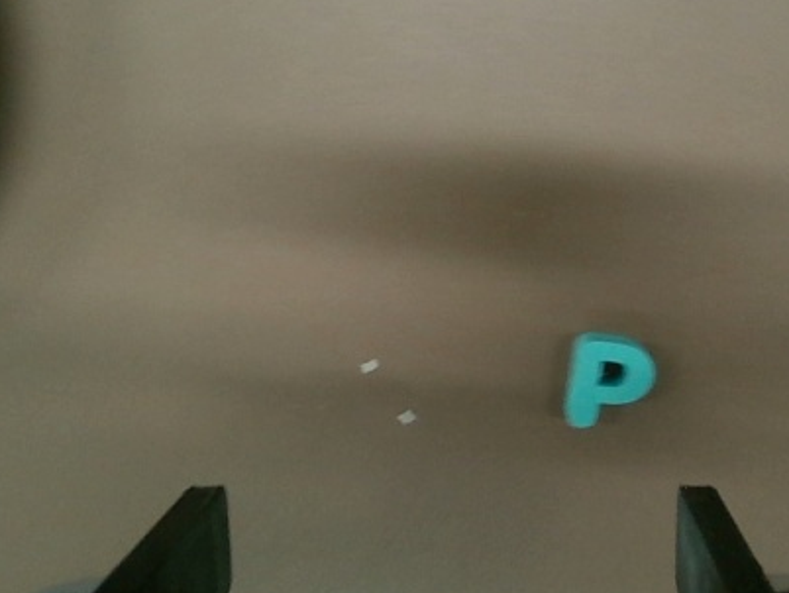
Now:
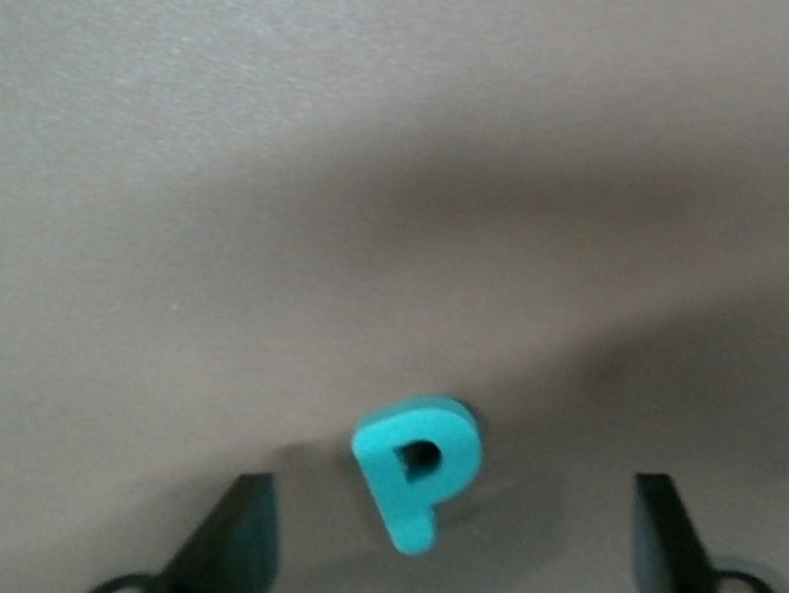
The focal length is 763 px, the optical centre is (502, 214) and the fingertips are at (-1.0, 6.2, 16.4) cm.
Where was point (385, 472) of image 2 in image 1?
[586, 372]
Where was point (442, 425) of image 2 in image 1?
[635, 359]
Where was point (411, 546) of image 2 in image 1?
[576, 422]
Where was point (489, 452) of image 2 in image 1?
[653, 388]
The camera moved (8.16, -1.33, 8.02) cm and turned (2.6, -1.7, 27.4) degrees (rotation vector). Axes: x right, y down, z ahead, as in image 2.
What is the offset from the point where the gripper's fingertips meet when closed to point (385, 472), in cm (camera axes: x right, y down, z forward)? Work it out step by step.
Same point in image 1: (586, 372)
Lens distortion: small
With the camera's turn undone = (586, 372) rotated by (-2.6, 1.7, -27.4) degrees = (682, 345)
Parallax in x = 682 - 385 = 297 px
Pixels from centre = 682 - 502 = 180 px
Depth = (focal length · move right - pixels from centre · move ahead) / parallax = (763 · 8.16 - 180 · 8.02) / 297 = (6226.08 - 1443.6) / 297 = 4782.48 / 297 = 16.1 cm
Right of the camera = (x - centre x) · depth / focal length = (385 - 502) · 16.1 / 763 = -2.5 cm
Down from the camera = (y - centre y) · depth / focal length = (472 - 214) · 16.1 / 763 = 5.4 cm
Offset = (right, down, depth) - fingertips = (-2.5, 5.4, 16.1) - (-1.0, 6.2, 16.4) = (-1.5, -0.8, -0.3) cm
Between the fingers? yes
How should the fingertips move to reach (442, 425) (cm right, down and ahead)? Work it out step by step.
Same point in image 1: (635, 359)
Lens distortion: small
With the camera's turn undone = (635, 359) rotated by (-2.6, 1.7, -27.4) degrees = (720, 311)
Parallax in x = 720 - 442 = 278 px
Pixels from centre = 720 - 502 = 218 px
Depth = (focal length · move right - pixels from centre · move ahead) / parallax = (763 · 8.16 - 218 · 8.02) / 278 = (6226.08 - 1748.36) / 278 = 4477.72 / 278 = 16.1 cm
Right of the camera = (x - centre x) · depth / focal length = (442 - 502) · 16.1 / 763 = -1.3 cm
Down from the camera = (y - centre y) · depth / focal length = (425 - 214) · 16.1 / 763 = 4.5 cm
Offset = (right, down, depth) - fingertips = (-1.3, 4.5, 16.1) - (-1.0, 6.2, 16.4) = (-0.3, -1.7, -0.3) cm
Between the fingers? maybe
